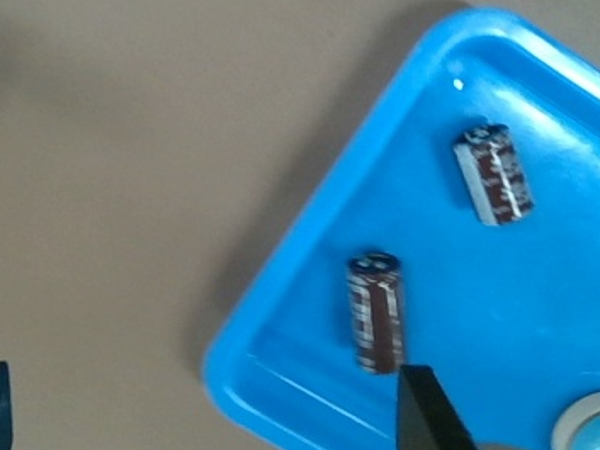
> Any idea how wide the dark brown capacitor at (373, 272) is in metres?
The span of the dark brown capacitor at (373, 272) from edge to edge is 0.027m.
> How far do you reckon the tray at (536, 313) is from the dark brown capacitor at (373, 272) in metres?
The tray at (536, 313) and the dark brown capacitor at (373, 272) are 0.109m apart.
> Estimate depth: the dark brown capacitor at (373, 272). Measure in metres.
The depth of the dark brown capacitor at (373, 272) is 0.351m.
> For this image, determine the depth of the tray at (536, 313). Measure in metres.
The camera sees the tray at (536, 313) at a depth of 0.380m.
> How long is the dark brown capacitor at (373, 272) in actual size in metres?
Along its longest axis, the dark brown capacitor at (373, 272) measures 0.066m.
